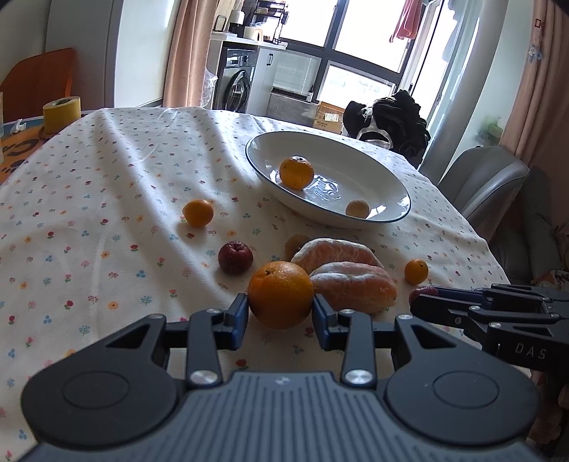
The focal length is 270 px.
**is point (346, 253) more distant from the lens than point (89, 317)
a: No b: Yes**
b: Yes

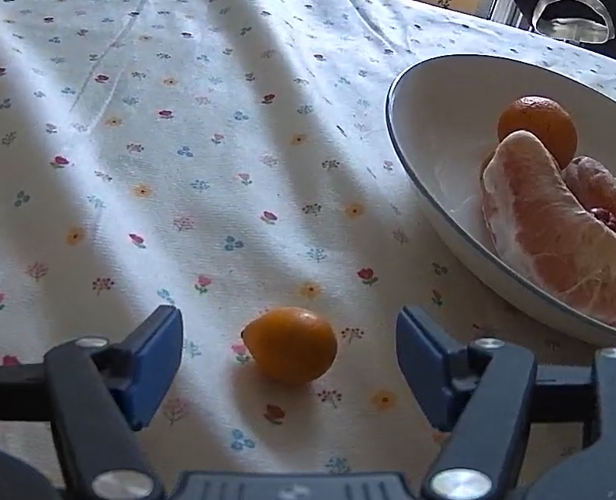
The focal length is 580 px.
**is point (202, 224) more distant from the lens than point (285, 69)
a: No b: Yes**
a: No

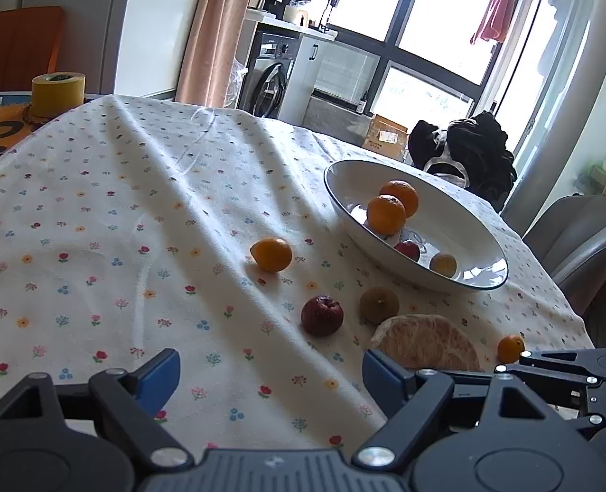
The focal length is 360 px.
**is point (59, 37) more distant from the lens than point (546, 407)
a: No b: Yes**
b: Yes

